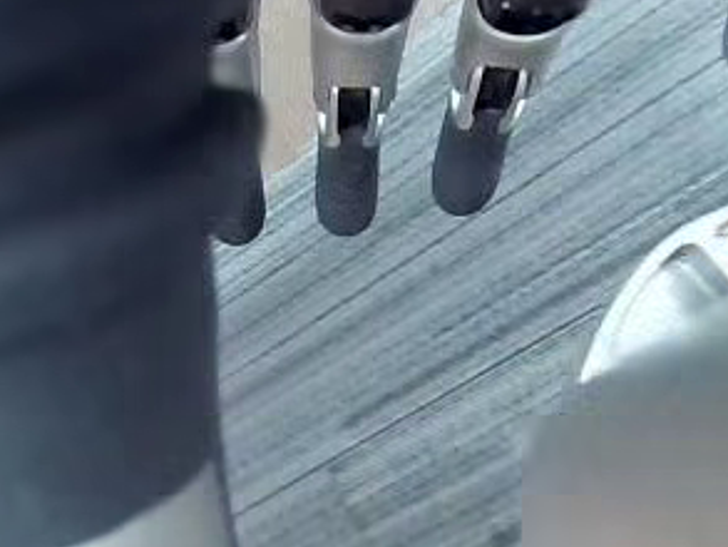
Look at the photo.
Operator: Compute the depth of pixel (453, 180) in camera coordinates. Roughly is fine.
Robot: 8 in
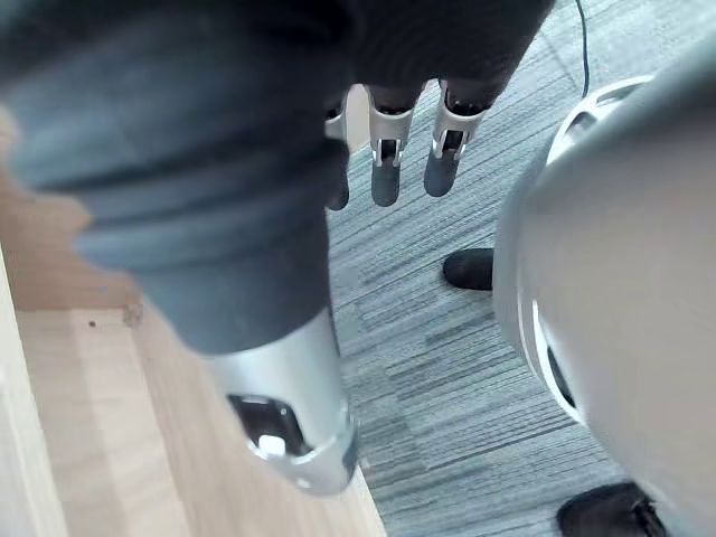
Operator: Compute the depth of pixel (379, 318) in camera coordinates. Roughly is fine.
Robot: 25 in
